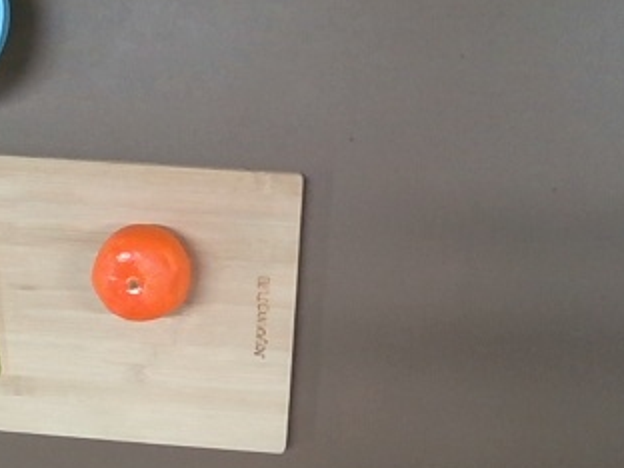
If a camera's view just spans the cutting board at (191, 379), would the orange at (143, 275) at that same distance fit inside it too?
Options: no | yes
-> yes
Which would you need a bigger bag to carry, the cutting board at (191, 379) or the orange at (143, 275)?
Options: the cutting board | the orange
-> the cutting board
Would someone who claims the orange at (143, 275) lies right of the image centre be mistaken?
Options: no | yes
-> yes
